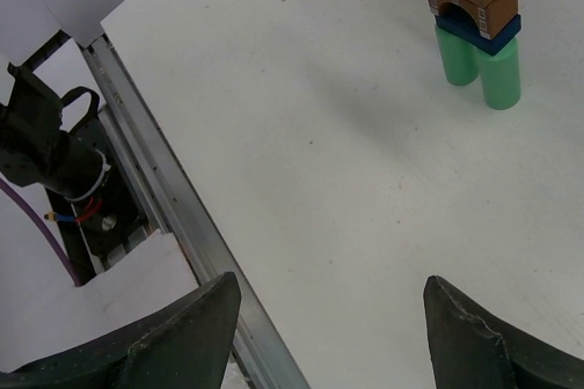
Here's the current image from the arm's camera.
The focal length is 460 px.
If the blue wooden slab near (489, 43) slid a bit rightward in the camera's view, would the room between it and the gripper become larger or smaller?

larger

If the left and right halves of the photo were swapped, would the brown wooden arch near (497, 17) end up in the right half?

no

